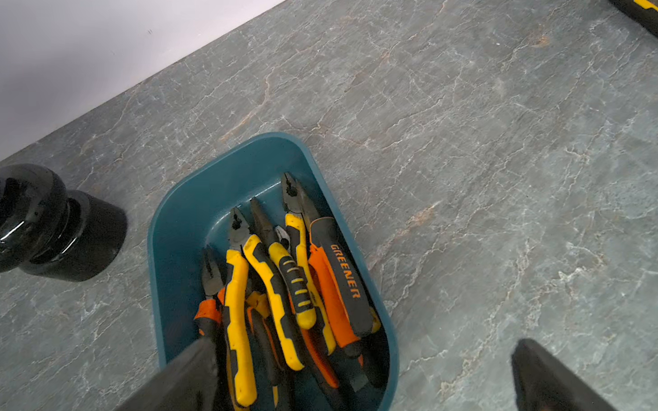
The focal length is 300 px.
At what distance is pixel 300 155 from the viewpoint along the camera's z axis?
29.8cm

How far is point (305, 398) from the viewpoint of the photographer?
26.2 cm

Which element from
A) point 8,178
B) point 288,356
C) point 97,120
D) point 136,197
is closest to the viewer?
point 288,356

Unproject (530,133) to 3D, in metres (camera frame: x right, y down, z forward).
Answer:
(0.202, -0.068, 0.281)

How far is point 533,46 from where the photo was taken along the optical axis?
313mm

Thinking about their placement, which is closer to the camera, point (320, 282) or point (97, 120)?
point (320, 282)

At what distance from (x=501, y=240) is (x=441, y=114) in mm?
141

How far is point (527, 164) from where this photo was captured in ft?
0.891

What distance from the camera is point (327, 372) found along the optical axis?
24.3 cm

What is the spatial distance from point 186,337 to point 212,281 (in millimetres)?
49

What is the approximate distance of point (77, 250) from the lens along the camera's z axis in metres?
0.354

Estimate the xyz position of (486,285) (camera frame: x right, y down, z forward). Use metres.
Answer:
(0.134, 0.063, 0.249)

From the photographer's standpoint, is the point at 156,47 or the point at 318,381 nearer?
the point at 318,381

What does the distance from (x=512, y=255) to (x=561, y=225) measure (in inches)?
1.93

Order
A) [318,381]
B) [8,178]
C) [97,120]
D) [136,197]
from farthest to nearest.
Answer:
[97,120] → [136,197] → [8,178] → [318,381]

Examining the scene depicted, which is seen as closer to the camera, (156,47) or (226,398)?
(226,398)

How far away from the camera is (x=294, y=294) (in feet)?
0.781

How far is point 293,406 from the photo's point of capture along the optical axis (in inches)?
9.78

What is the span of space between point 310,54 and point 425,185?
0.814 feet

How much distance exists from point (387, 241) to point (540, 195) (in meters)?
0.145

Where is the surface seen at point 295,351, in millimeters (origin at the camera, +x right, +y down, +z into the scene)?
(-21, 91, 214)

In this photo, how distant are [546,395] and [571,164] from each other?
0.267m

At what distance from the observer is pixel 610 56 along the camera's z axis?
0.282 metres
